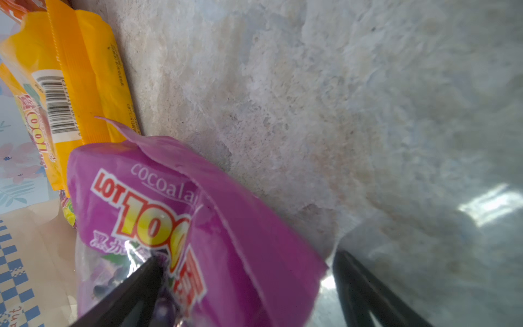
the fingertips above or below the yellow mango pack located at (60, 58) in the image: below
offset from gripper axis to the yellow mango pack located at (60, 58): left by 12.9cm and up by 9.2cm
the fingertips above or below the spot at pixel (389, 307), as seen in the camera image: above
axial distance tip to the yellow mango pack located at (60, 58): 8.6cm
